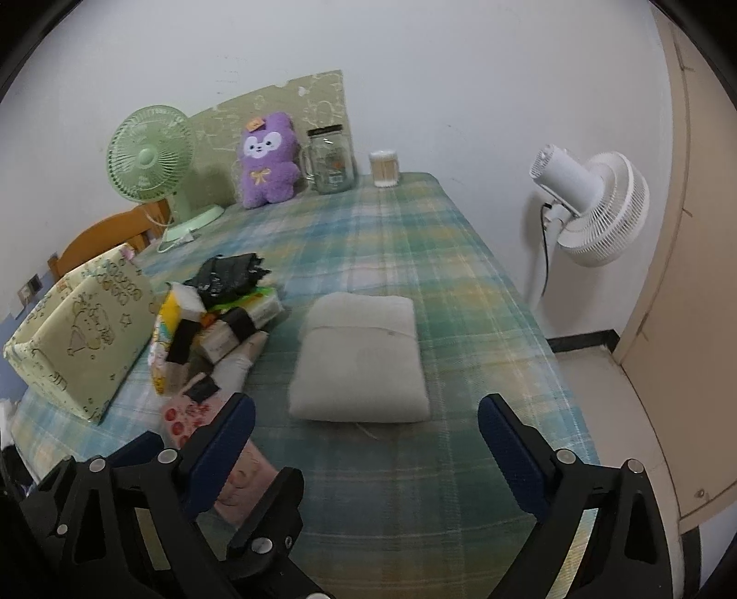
- distance between the surface at column 307, row 393 and the surface at column 380, row 153: 49.0 centimetres.
- the surface at column 460, row 447/the surface at column 470, row 351 closer to camera: The surface at column 460, row 447.
- the surface at column 172, row 384-the surface at column 380, row 153 closer to camera: The surface at column 172, row 384.
- depth to the surface at column 303, row 351: 16.1 centimetres.
